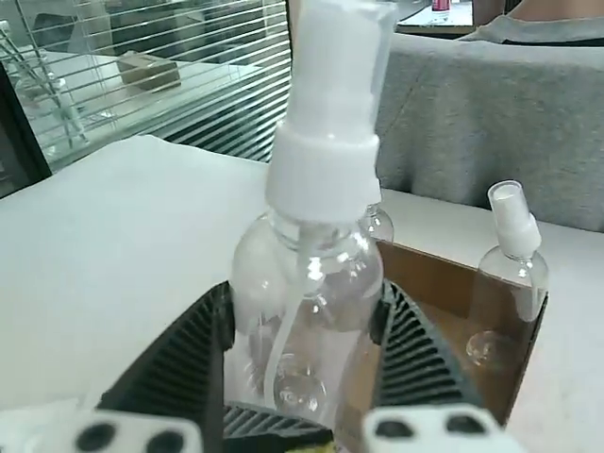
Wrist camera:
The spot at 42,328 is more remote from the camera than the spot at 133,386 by 31.4cm.
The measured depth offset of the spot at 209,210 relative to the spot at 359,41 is 47.6cm.
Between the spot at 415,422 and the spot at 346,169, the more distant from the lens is the spot at 346,169.
